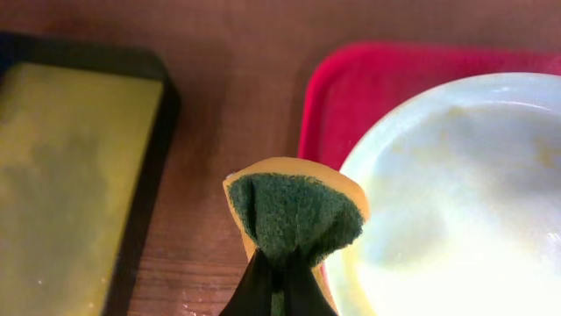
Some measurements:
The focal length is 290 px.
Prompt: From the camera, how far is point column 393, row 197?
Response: 19.7 cm.

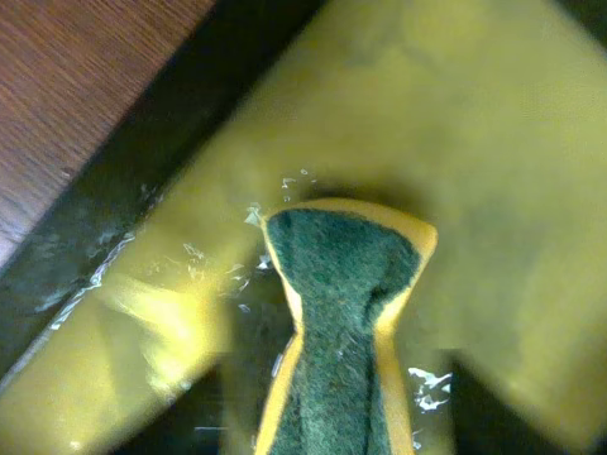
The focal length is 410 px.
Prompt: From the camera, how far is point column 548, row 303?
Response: 13.5 cm.

